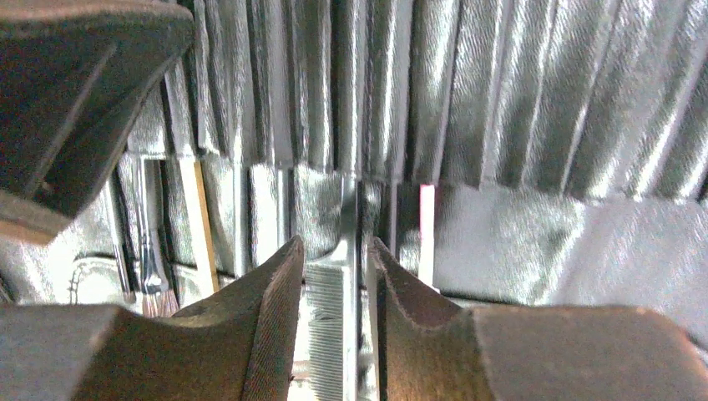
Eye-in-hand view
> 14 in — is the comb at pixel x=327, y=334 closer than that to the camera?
yep
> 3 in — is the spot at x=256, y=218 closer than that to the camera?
nope
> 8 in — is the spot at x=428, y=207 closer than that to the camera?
yep
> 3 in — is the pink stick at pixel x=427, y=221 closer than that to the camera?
nope
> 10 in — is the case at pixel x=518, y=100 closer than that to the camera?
yep
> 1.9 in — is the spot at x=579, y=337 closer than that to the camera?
yep
